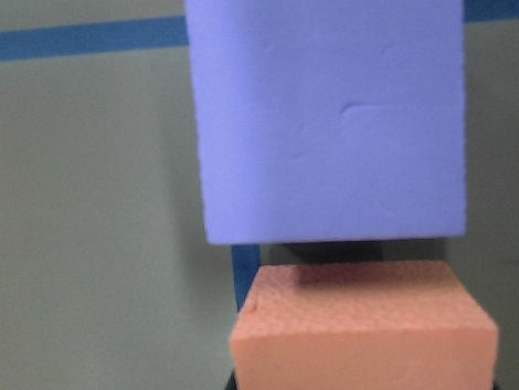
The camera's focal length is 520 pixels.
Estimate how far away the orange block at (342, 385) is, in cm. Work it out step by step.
Physical span ≈ 5.5 cm
Edges: (237, 385), (491, 385)
Apparent span = 491 - 237 = 254 px
Distance = focal length · physical span / apparent span = 520 · 5.5 / 254 = 11.3 cm
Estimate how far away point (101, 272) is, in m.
0.19
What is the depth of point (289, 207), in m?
0.12
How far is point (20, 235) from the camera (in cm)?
19.0
